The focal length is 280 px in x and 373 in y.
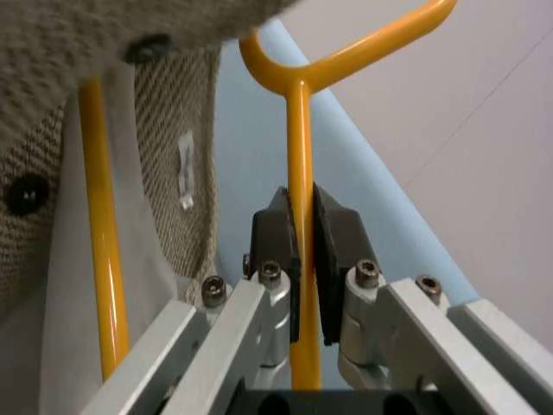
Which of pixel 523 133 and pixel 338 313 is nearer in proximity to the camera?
pixel 338 313

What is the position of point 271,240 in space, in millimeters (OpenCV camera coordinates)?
(-1, 8, 101)

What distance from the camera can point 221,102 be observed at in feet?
2.502

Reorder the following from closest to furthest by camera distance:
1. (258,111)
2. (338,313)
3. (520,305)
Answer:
1. (338,313)
2. (520,305)
3. (258,111)

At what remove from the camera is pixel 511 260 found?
0.524m

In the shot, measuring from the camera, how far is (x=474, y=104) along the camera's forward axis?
57.6 centimetres

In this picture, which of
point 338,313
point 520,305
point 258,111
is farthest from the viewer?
point 258,111

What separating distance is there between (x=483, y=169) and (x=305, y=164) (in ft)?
1.959

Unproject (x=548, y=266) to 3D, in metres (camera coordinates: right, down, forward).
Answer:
(0.490, 0.077, 0.496)

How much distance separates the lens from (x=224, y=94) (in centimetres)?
76.3

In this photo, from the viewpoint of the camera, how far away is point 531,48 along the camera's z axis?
52.9 cm

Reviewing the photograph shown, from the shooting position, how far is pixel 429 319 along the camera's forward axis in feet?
0.216

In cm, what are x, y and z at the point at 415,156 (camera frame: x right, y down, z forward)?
(32.0, -8.9, 63.2)

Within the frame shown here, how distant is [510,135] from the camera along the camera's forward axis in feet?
1.772

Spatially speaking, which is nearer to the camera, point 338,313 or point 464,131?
point 338,313

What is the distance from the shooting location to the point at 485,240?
548mm

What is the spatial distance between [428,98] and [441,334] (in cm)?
67.9

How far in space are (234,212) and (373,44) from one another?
59.6 cm

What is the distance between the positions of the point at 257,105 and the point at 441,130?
429mm

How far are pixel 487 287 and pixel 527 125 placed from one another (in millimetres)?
242

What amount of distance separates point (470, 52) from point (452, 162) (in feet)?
0.585

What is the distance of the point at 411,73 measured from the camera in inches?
25.65
